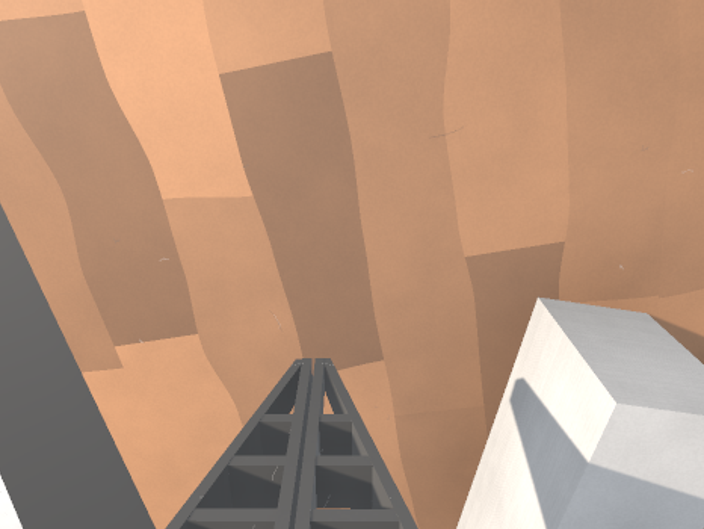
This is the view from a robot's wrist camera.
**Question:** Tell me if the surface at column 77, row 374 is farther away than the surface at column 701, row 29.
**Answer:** yes

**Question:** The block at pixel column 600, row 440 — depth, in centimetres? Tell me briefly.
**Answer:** About 13cm.

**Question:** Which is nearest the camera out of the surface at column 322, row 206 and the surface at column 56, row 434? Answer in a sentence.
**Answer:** The closer one is the surface at column 322, row 206.

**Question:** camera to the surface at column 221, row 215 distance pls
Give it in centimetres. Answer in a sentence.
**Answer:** It's 16cm away.

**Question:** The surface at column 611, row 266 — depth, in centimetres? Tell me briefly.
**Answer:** Estimated at 17cm.

